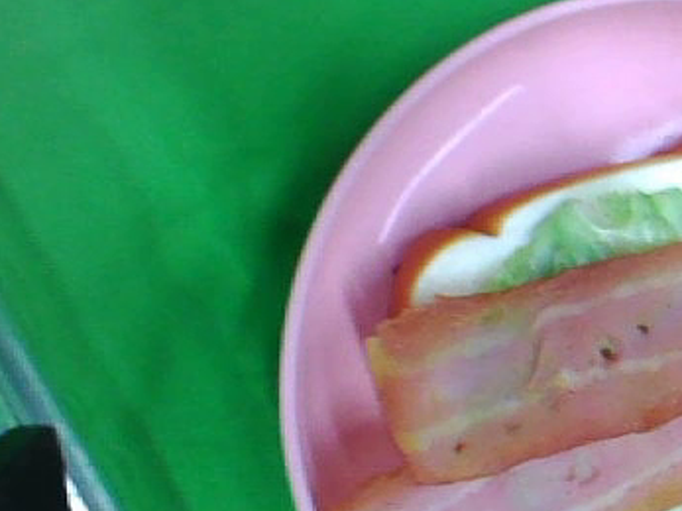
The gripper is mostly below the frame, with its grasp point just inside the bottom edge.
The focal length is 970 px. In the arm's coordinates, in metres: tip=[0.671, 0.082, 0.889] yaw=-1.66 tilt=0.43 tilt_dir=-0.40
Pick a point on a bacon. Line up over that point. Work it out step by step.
Bacon: pixel (620, 346)
Spot straight below the gripper: (316, 378)
Gap right in the picture ≈ 0.077 m
Gap up in the picture ≈ 0.009 m
Picture right, in the arm's axes = (cos(yaw), sin(yaw)) = (cos(-1.66), sin(-1.66)) = (-0.089, -0.996)
Picture up, in the arm's axes = (-sin(yaw), cos(yaw)) = (0.996, -0.089)
Move = gap right × picture right + gap up × picture up = 0.077 × (-0.089, -0.996) + 0.009 × (0.996, -0.089) = (0.002, -0.077) m
Target = tip + move = (0.671, 0.082) + (0.002, -0.077) = (0.673, 0.005) m
Length of the move = √(0.002² + (-0.077)²) = 0.077 m
Lined up to begin with (within 0.02 m)? 0.077 ≥ 0.02, so no
